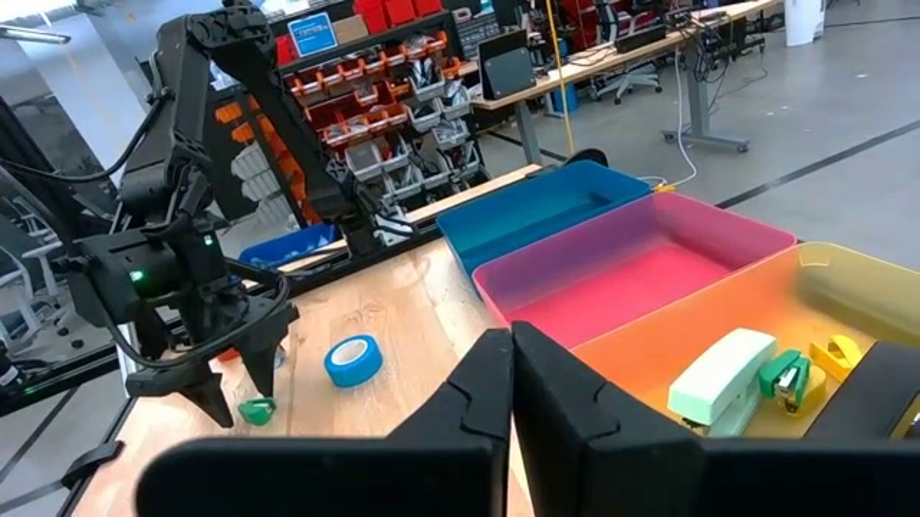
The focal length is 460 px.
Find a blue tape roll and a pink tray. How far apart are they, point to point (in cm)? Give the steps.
Blue tape roll: pixel (352, 361), depth ≈ 50.9 cm
Pink tray: pixel (605, 272), depth ≈ 55.6 cm
Offset across the image ≈ 30.8 cm
Depth offset = 55.6 − 50.9 = 4.7 cm
Total distance = √(offset across the image² + depth offset²) = √(30.8² + 4.7²) = 31.2 cm
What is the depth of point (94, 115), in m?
3.94
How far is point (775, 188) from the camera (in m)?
2.35
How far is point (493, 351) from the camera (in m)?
0.09
